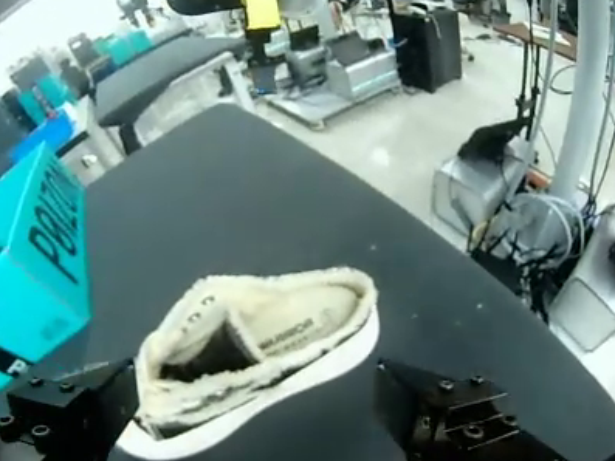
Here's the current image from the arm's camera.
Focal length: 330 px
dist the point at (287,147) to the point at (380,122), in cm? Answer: 148.0cm
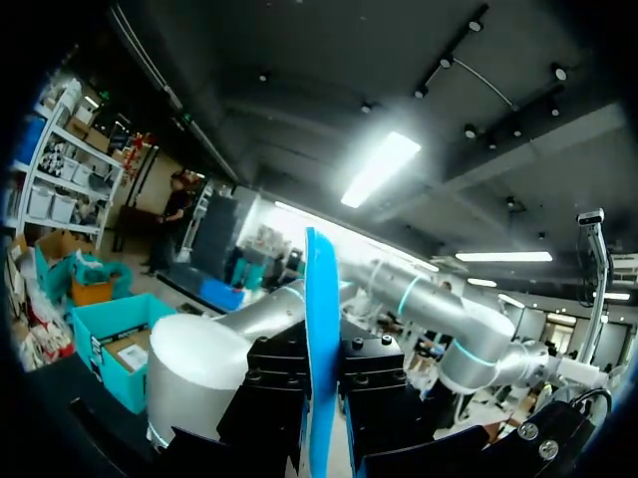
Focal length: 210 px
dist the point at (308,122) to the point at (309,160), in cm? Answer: 111.2cm
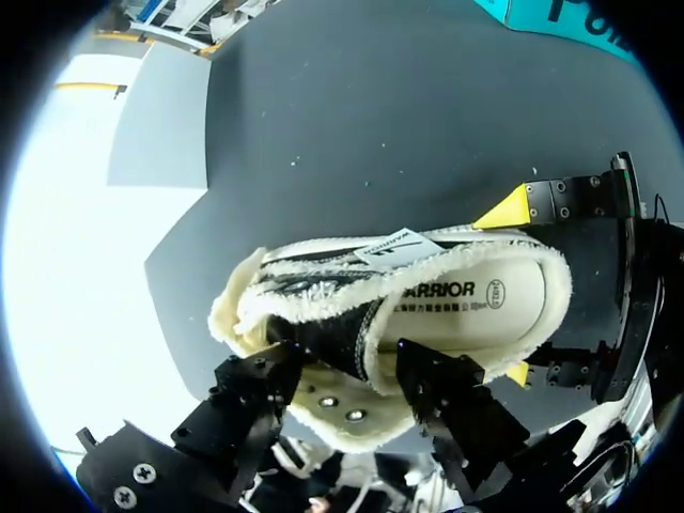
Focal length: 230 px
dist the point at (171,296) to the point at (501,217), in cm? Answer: 48.6cm
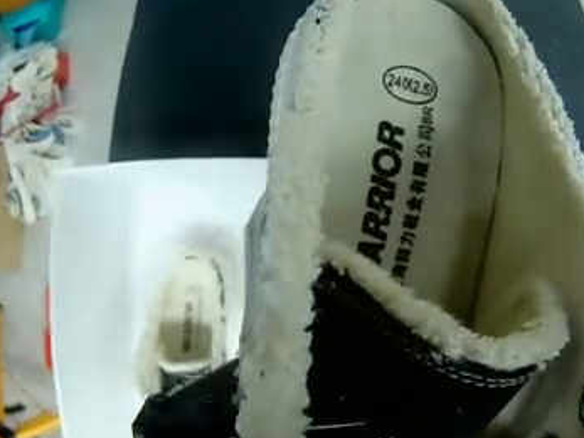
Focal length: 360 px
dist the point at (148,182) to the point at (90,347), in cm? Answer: 17.9cm
